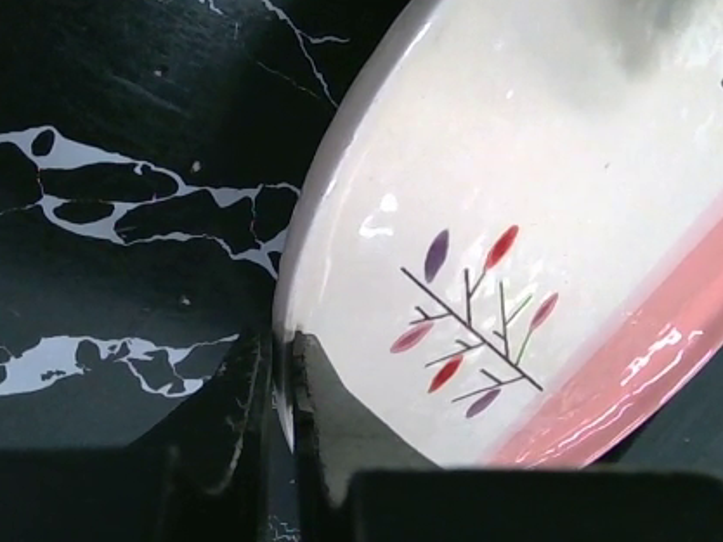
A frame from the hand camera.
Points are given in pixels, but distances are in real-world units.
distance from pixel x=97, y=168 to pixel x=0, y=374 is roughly 66 mm
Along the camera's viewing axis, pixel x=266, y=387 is 127 mm out.
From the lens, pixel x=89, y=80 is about 154 mm away.
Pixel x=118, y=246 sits 174 mm from the camera.
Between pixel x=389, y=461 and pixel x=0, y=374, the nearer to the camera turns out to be pixel x=389, y=461.
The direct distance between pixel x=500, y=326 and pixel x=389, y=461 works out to 112 mm.
